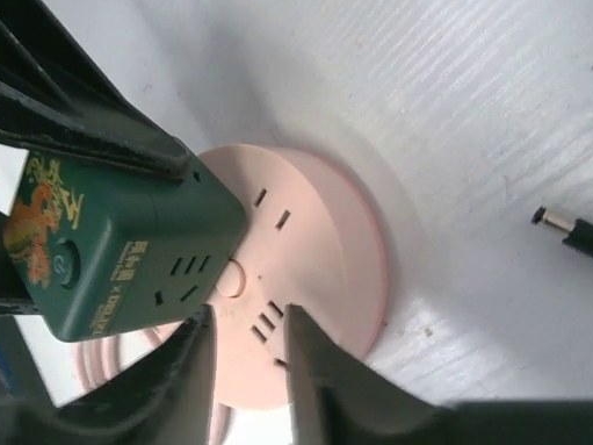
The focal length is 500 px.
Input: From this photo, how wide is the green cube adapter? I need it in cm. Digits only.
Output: 7.8
